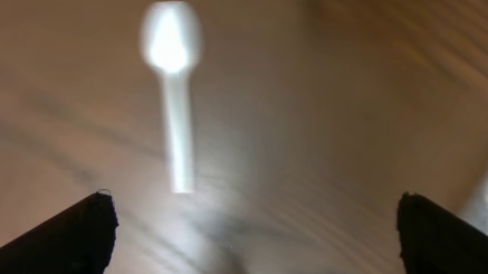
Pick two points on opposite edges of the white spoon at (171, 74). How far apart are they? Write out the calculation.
Actual span ~ 16.1 cm
Opposite edges: (171, 1), (171, 183)
Span in the image = 183 - 1 = 182 px
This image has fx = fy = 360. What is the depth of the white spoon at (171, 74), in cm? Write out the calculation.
Depth = focal length * actual span / span in the image = 360 * 16.1 / 182 = 31.8 cm
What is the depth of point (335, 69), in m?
0.309
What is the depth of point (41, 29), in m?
0.325
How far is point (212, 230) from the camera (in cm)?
32.3
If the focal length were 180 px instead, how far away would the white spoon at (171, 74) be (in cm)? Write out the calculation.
Depth = focal length * actual span / span in the image = 180 * 16.1 / 182 = 15.9 cm
